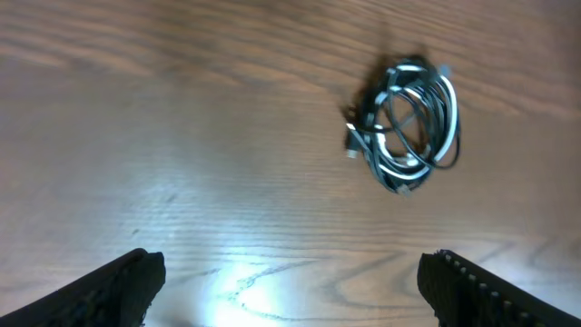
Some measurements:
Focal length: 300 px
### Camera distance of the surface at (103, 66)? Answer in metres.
About 0.236 metres from the camera.

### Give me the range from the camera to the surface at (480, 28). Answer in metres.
It's 0.339 metres away.

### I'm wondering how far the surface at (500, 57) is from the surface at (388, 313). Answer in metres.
Approximately 0.347 metres.

